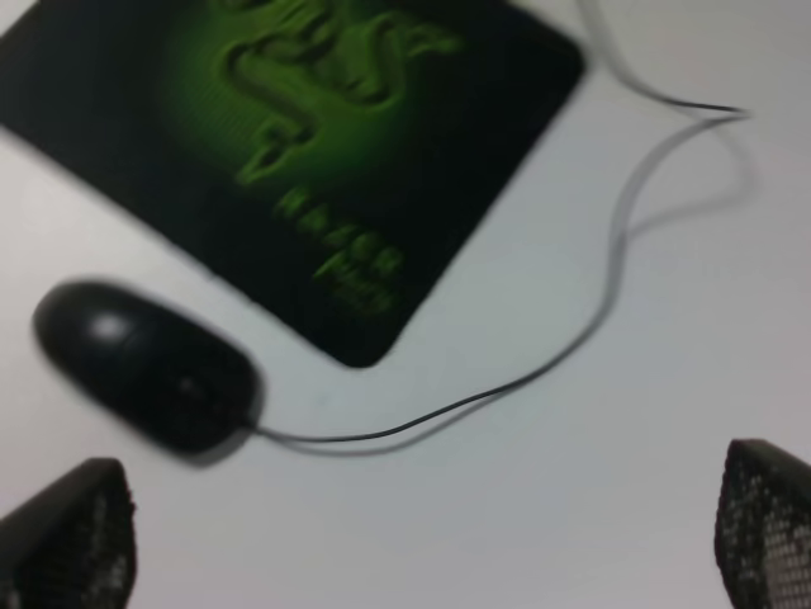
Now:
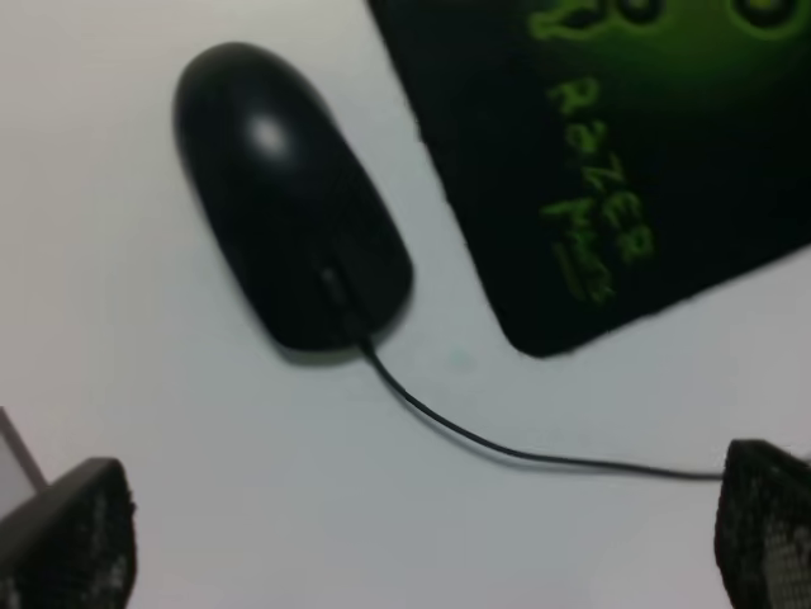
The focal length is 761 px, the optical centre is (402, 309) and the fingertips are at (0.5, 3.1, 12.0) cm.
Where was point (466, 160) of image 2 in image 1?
[249, 271]
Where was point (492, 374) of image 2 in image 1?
[348, 394]
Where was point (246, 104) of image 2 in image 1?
[82, 315]
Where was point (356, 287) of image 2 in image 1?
[210, 381]
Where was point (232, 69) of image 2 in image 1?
[65, 300]
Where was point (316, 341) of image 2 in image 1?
[208, 439]
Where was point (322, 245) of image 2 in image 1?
[171, 366]
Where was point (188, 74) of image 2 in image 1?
[36, 316]
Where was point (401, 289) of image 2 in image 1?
[243, 368]
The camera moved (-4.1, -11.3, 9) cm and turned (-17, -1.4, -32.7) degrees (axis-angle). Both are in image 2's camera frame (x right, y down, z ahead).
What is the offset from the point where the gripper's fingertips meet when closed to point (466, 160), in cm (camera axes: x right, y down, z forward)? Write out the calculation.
Match in image 1: (249, 271)
Lens distortion: small
Corrected for the turn = (249, 271) rotated by (17, 1.4, 32.7) degrees = (371, -32)
Disparity in y = -32 - 160 = -192 px
Pixels from centre = -32 - 309 = -341 px
Depth = (focal length * move down - pixels from centre * move ahead) / disparity = (761 * (-11.3) - (-341) * 9) / (-192) = (-8599.3 - (-3069)) / (-192) = -5530.3 / (-192) = 28.8 cm
Right of the camera = (x - centre x) * depth / focal length = (466 - 402) * 28.8 / 761 = 2.4 cm
Down from the camera = (y - centre y) * depth / focal length = (160 - 309) * 28.8 / 761 = -5.6 cm
Offset = (right, down, depth) - fingertips = (2.4, -5.6, 28.8) - (0.5, 3.1, 12.0) = (1.9, -8.7, 16.8) cm
Would the fingertips close on that exact spot? no
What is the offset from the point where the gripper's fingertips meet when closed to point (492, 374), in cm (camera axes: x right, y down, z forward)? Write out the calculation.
Match in image 1: (348, 394)
Lens distortion: small
Corrected for the turn = (348, 394) rotated by (17, 1.4, 32.7) degrees = (391, 140)
Disparity in y = 140 - 374 = -234 px
Pixels from centre = 140 - 309 = -169 px
Depth = (focal length * move down - pixels from centre * move ahead) / disparity = (761 * (-11.3) - (-169) * 9) / (-234) = (-8599.3 - (-1521)) / (-234) = -7078.3 / (-234) = 30.2 cm
Right of the camera = (x - centre x) * depth / focal length = (492 - 402) * 30.2 / 761 = 3.6 cm
Down from the camera = (y - centre y) * depth / focal length = (374 - 309) * 30.2 / 761 = 2.6 cm
Offset = (right, down, depth) - fingertips = (3.6, 2.6, 30.2) - (0.5, 3.1, 12.0) = (3.1, -0.5, 18.2) cm
Would the fingertips close on that exact spot? no
